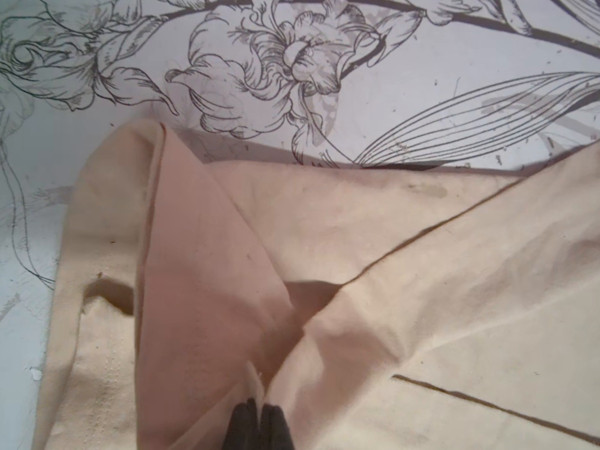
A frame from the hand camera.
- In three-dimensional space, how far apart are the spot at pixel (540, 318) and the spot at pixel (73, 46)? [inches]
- 11.8 in
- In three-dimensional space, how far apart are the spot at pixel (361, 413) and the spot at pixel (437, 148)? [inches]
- 5.8 in
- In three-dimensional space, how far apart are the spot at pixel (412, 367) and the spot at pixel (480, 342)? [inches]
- 1.8 in
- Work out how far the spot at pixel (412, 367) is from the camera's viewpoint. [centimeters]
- 19.9 cm
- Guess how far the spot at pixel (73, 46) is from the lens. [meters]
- 0.158 m
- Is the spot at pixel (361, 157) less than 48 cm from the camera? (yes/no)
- yes
